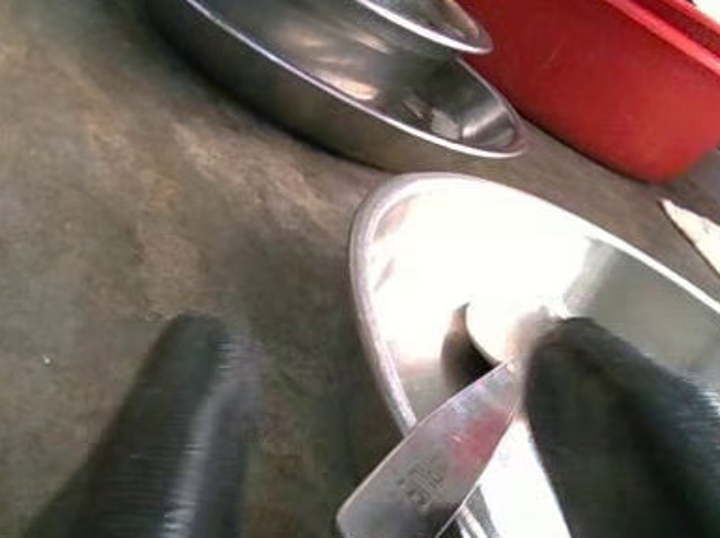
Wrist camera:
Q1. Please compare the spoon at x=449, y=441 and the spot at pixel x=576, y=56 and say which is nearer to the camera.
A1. spoon at x=449, y=441

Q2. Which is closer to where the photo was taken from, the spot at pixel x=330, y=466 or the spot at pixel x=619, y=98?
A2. spot at pixel x=330, y=466

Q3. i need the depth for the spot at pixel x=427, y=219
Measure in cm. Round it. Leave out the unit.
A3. 19

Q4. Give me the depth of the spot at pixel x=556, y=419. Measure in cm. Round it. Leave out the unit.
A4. 10

